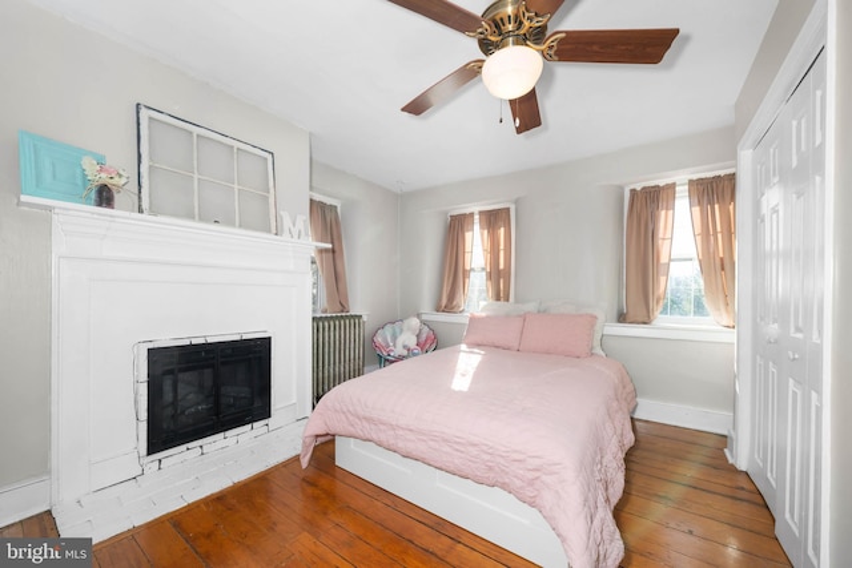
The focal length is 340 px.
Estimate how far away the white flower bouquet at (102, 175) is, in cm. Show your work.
Edge pixels: (85, 176), (129, 176)
True span ~ 23.3 cm
Apparent span = 129 - 85 = 44 px
Depth = focal length * true span / apparent span = 340 * 23.3 / 44 = 180.0 cm
